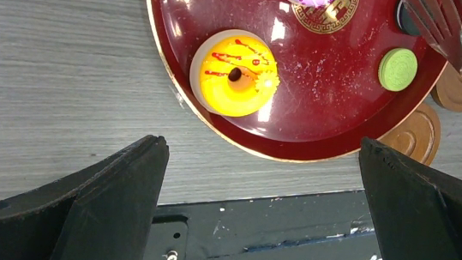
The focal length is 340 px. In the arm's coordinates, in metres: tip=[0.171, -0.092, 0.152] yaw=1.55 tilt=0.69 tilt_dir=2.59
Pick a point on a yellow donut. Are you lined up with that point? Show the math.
Yellow donut: at (235, 79)
Spot straight below the gripper: (205, 86)
Gap right in the picture ≈ 0.029 m
Gap up in the picture ≈ -0.001 m
Picture right, in the arm's axes = (cos(yaw), sin(yaw)) = (cos(1.55), sin(1.55)) = (0.021, 1.000)
Picture up, in the arm's axes = (-sin(yaw), cos(yaw)) = (-1.000, 0.021)
Move = gap right × picture right + gap up × picture up = 0.029 × (0.021, 1.000) + (-0.001) × (-1.000, 0.021) = (0.002, 0.029) m
New position = tip + move = (0.171, -0.092) + (0.002, 0.029) = (0.173, -0.063) m
Distance to move = √(0.002² + 0.029²) = 0.029 m
Lined up (within 0.02 m)? 0.029 ≥ 0.02, so no
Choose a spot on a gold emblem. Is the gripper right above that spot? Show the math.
Gold emblem: at (328, 19)
Spot straight below the gripper: (205, 86)
Gap right in the picture ≈ 0.120 m
Gap up in the picture ≈ 0.044 m
Picture right, in the arm's axes = (cos(yaw), sin(yaw)) = (cos(1.55), sin(1.55)) = (0.021, 1.000)
Picture up, in the arm's axes = (-sin(yaw), cos(yaw)) = (-1.000, 0.021)
Move = gap right × picture right + gap up × picture up = 0.120 × (0.021, 1.000) + 0.044 × (-1.000, 0.021) = (-0.041, 0.121) m
New position = tip + move = (0.171, -0.092) + (-0.041, 0.121) = (0.130, 0.029) m
Distance to move = √((-0.041)² + 0.121²) = 0.128 m
Lined up (within 0.02 m)? 0.128 ≥ 0.02, so no
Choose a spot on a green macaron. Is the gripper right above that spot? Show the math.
Green macaron: at (399, 63)
Spot straight below the gripper: (205, 86)
Gap right in the picture ≈ 0.201 m
Gap up in the picture ≈ -0.001 m
Picture right, in the arm's axes = (cos(yaw), sin(yaw)) = (cos(1.55), sin(1.55)) = (0.021, 1.000)
Picture up, in the arm's axes = (-sin(yaw), cos(yaw)) = (-1.000, 0.021)
Move = gap right × picture right + gap up × picture up = 0.201 × (0.021, 1.000) + (-0.001) × (-1.000, 0.021) = (0.005, 0.201) m
New position = tip + move = (0.171, -0.092) + (0.005, 0.201) = (0.176, 0.109) m
Distance to move = √(0.005² + 0.201²) = 0.201 m
Lined up (within 0.02 m)? 0.201 ≥ 0.02, so no
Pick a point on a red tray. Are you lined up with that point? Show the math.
Red tray: at (330, 102)
Spot straight below the gripper: (205, 86)
Gap right in the picture ≈ 0.128 m
Gap up in the picture ≈ -0.035 m
Picture right, in the arm's axes = (cos(yaw), sin(yaw)) = (cos(1.55), sin(1.55)) = (0.021, 1.000)
Picture up, in the arm's axes = (-sin(yaw), cos(yaw)) = (-1.000, 0.021)
Move = gap right × picture right + gap up × picture up = 0.128 × (0.021, 1.000) + (-0.035) × (-1.000, 0.021) = (0.038, 0.127) m
New position = tip + move = (0.171, -0.092) + (0.038, 0.127) = (0.209, 0.035) m
Distance to move = √(0.038² + 0.127²) = 0.133 m
Lined up (within 0.02 m)? 0.133 ≥ 0.02, so no
